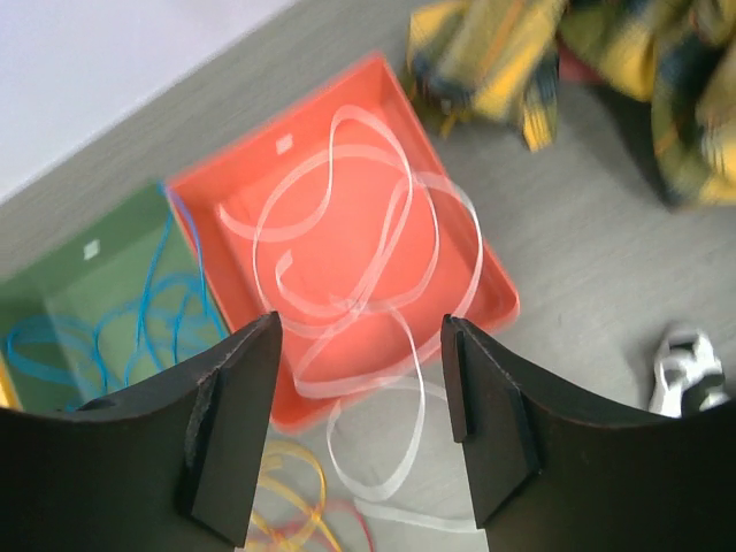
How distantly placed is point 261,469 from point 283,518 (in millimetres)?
41

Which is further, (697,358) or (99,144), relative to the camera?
(99,144)

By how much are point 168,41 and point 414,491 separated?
0.406 metres

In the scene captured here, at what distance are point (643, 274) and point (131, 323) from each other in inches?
16.21

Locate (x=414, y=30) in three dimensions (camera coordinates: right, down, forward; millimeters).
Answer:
(31, -170, 311)

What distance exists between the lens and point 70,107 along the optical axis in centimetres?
37.4

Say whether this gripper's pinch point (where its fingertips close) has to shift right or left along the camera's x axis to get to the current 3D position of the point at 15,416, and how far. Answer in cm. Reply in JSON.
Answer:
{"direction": "left", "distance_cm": 3.0}

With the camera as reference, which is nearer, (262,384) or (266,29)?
(262,384)

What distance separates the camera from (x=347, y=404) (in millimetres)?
351

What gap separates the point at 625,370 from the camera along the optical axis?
316 mm

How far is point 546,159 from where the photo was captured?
33.8 cm

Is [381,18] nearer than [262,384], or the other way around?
[262,384]

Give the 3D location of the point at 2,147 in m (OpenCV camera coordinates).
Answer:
(-0.310, -0.108, 0.377)

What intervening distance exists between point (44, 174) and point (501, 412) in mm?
490

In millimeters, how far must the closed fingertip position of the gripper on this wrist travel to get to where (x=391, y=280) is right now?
204

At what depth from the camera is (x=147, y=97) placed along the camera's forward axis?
406mm

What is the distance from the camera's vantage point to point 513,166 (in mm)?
342

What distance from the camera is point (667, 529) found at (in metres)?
0.046

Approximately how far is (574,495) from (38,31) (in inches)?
15.93

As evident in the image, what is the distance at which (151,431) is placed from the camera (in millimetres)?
63

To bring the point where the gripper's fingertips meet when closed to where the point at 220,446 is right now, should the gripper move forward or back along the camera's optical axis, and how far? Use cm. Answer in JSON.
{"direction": "back", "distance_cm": 5.8}

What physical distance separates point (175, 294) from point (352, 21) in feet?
0.909

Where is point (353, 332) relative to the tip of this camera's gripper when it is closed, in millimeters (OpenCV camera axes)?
(-10, 27, 205)

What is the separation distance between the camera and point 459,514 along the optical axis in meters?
0.329

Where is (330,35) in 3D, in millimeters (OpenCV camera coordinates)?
(-33, -204, 381)

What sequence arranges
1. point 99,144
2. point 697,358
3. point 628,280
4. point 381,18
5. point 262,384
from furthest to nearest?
point 99,144, point 381,18, point 628,280, point 697,358, point 262,384

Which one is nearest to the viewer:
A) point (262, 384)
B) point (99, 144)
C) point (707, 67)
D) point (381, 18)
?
point (262, 384)
